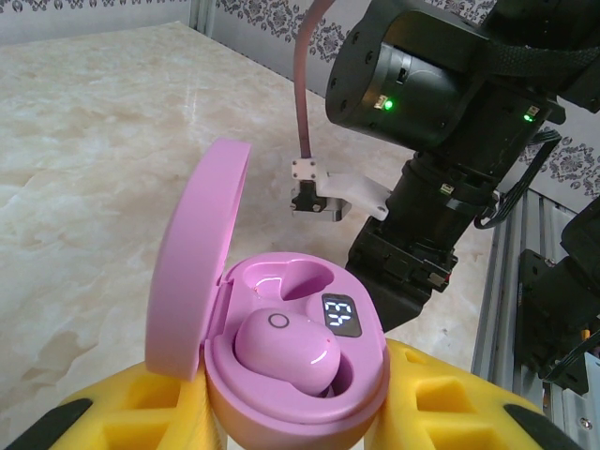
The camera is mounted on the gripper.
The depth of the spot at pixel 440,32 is 0.170m.
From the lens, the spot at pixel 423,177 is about 0.233m away.
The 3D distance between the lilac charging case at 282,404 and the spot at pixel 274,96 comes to 0.627m.
